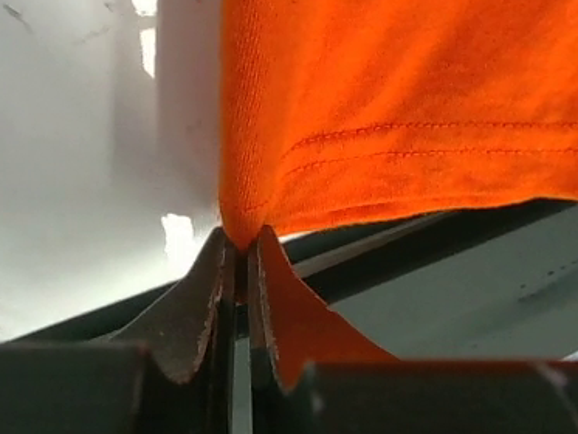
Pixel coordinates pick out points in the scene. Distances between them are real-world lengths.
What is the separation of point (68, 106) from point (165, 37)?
0.078ft

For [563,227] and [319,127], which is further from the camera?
[563,227]

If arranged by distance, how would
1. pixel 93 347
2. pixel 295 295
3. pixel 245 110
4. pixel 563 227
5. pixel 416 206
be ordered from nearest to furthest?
pixel 93 347 → pixel 295 295 → pixel 245 110 → pixel 416 206 → pixel 563 227

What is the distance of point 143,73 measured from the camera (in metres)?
0.122

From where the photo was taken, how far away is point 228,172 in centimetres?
13.5

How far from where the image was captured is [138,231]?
14.7 centimetres

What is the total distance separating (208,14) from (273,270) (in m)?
0.054

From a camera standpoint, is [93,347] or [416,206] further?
[416,206]

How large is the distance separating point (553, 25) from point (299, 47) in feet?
0.242

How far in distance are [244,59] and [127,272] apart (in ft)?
0.211

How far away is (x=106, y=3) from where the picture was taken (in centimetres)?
10.9

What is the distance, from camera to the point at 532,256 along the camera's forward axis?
0.252 m

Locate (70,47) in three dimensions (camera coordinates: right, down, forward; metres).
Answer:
(-0.042, -0.032, 0.111)

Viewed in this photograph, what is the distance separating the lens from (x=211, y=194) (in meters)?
0.151

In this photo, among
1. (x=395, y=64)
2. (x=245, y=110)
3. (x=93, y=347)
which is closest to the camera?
(x=93, y=347)

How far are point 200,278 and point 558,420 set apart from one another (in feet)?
0.256

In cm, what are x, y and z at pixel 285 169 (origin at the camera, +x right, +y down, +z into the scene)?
(-0.1, -1.2, 14.9)

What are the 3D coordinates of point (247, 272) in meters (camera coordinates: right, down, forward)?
(-0.009, 0.011, 0.128)

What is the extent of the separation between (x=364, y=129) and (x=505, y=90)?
41 millimetres

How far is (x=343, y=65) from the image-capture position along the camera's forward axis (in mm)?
141

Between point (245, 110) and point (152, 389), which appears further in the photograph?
point (245, 110)

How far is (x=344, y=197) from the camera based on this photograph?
161 mm

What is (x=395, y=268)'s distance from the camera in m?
0.212
